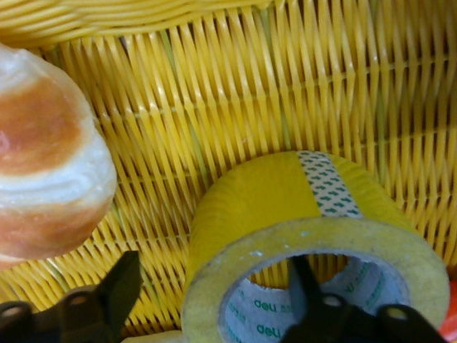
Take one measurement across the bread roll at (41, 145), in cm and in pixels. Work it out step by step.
True size: about 7.0 cm
Opposite edges: (41, 58), (41, 258)
Apparent size = 258 - 58 = 200 px
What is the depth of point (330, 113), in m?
0.144
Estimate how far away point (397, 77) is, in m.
0.137
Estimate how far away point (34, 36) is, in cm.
11.5
